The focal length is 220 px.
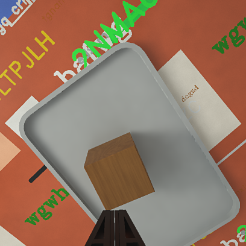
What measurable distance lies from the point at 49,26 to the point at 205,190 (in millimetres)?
262

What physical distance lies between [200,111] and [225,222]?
147 millimetres

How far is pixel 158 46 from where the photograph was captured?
24.6 centimetres

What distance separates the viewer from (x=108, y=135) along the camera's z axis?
25.9 centimetres

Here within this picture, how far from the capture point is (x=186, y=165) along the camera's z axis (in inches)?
10.72

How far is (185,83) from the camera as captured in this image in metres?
0.256

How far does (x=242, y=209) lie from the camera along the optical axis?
293 millimetres

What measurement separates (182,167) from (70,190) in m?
0.136

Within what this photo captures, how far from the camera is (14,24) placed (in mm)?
233

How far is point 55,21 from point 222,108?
20.7cm

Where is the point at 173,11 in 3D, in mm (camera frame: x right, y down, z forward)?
(52, -116, 240)

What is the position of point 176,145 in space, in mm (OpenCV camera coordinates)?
(64, 26, 266)

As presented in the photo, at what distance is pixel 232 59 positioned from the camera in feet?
0.832

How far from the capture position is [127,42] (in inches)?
9.57
